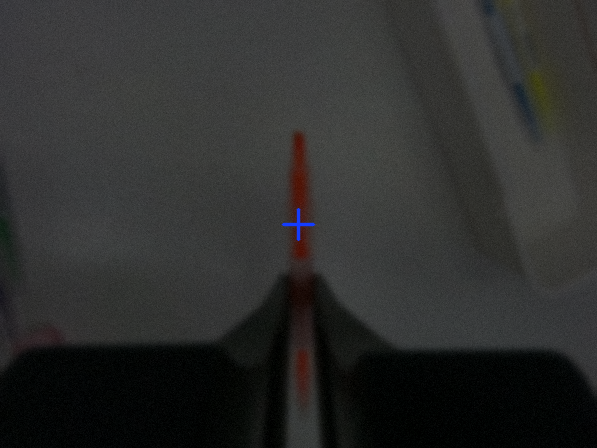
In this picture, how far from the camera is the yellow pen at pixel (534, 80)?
The z-distance from the camera to the yellow pen at pixel (534, 80) is 25.5 centimeters.
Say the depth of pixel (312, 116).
In this image, the depth of pixel (312, 116) is roughly 25.0 centimeters.
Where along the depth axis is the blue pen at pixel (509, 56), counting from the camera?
From the lens, the blue pen at pixel (509, 56) is about 25.2 centimeters away.
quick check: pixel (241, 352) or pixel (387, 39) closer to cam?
Comparing how far pixel (241, 352) and pixel (387, 39) are from the camera, the nearer is pixel (241, 352).
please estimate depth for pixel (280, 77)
In camera coordinates, pixel (280, 77) has a depth of 24.4 centimeters.
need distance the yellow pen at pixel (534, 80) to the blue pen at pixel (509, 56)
As the crow flies, the yellow pen at pixel (534, 80) to the blue pen at pixel (509, 56) is 2.4 centimeters.
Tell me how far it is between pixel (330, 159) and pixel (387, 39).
The Euclidean distance from pixel (330, 159) to pixel (387, 39) measures 9.0 centimeters.
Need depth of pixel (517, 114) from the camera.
Pixel (517, 114) is at a depth of 26.2 centimeters.
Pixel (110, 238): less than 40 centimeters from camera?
yes
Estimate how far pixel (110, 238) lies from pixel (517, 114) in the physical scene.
The vector from pixel (517, 114) to pixel (110, 238) has a length of 29.9 centimeters.
